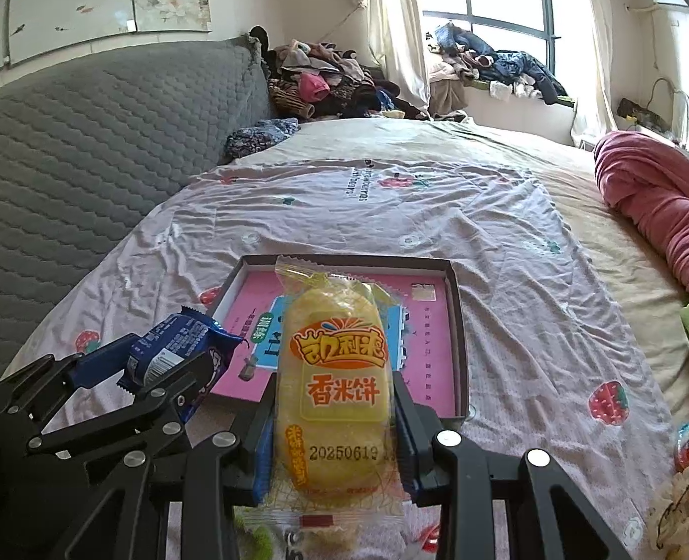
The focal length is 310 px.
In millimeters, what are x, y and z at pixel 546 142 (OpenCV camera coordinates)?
(939, -659, 1098)

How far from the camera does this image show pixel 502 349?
308 millimetres

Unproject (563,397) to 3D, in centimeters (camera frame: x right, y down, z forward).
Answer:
(23.5, 12.0, 24.6)

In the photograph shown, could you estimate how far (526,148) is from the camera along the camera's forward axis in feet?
3.272

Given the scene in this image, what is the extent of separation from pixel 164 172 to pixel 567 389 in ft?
3.569

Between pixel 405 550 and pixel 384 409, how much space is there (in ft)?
0.599

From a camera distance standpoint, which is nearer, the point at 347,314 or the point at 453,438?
the point at 453,438

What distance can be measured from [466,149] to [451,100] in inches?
63.47

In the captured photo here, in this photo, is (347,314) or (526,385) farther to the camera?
(526,385)

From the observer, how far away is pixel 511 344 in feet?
1.018

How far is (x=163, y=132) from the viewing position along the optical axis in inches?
30.77

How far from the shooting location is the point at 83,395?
0.910ft

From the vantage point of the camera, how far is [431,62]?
75.55 inches

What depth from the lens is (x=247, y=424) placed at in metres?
0.080

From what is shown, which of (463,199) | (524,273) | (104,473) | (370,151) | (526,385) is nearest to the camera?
(104,473)

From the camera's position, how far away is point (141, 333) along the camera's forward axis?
373 millimetres

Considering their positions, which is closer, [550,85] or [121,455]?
[121,455]

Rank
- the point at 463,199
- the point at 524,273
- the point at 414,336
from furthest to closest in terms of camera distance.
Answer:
the point at 463,199 > the point at 524,273 > the point at 414,336

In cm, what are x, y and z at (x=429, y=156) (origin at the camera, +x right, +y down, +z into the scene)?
(25.5, -37.4, 84.5)

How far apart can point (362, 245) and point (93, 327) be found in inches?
18.56

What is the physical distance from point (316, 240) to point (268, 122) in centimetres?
105.2

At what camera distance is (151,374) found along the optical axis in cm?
13.9

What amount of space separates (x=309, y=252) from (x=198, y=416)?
28.4cm
